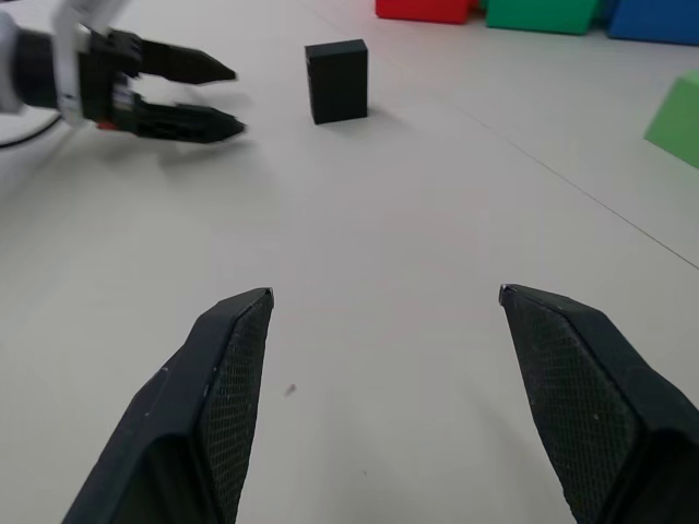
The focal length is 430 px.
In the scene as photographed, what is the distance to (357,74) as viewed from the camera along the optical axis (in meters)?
0.332

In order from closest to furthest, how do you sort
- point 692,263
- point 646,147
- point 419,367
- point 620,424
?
point 620,424, point 419,367, point 692,263, point 646,147

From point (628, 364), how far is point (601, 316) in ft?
0.041

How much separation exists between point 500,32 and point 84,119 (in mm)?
447

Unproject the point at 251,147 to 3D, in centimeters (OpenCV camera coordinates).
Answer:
(-7.3, -9.0, 34.1)

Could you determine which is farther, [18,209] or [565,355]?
[18,209]

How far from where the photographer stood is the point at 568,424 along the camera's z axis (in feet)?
0.238

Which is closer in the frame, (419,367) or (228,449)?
(228,449)

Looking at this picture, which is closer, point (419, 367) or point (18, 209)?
point (419, 367)

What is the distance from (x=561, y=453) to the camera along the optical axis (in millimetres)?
74

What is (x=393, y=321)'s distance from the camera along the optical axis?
216 mm

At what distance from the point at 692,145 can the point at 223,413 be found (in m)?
0.377

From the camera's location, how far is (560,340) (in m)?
0.075

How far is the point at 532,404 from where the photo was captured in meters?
0.086

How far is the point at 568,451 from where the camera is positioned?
0.237 ft

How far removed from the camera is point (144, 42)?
0.320m

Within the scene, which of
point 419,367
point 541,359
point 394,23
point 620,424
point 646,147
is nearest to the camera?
point 620,424

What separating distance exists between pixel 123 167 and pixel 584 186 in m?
0.339

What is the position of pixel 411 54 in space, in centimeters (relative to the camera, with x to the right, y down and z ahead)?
(7.2, -22.2, 45.7)

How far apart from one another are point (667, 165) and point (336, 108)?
256mm

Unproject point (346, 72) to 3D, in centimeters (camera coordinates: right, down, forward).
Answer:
(0.2, -14.5, 32.9)

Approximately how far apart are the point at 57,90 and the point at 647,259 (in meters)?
0.386

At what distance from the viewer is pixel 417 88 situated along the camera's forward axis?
1.316 ft
